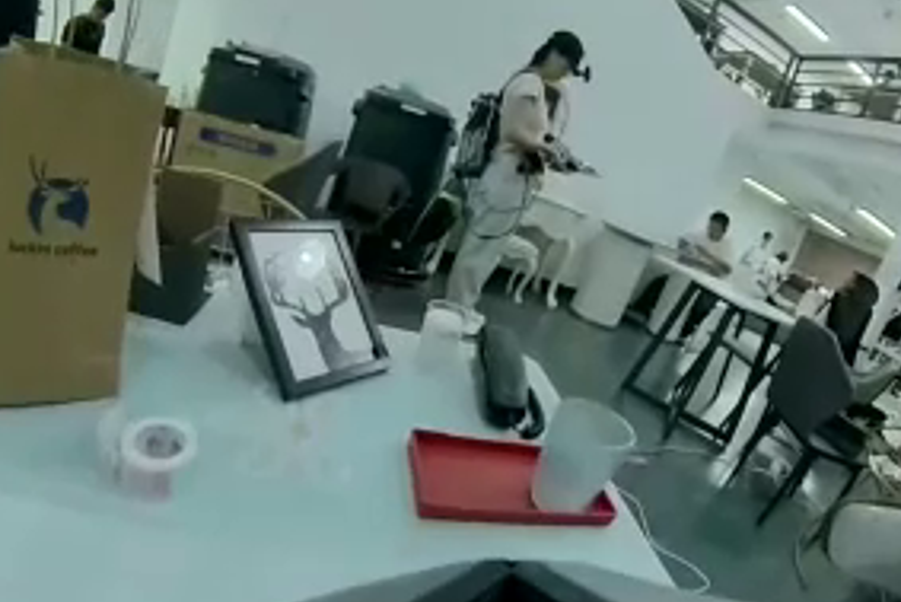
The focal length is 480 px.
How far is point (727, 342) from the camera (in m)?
2.42
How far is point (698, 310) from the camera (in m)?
3.41
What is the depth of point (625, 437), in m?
0.44
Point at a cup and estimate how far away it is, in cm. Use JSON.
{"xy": [584, 457], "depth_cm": 41.8}
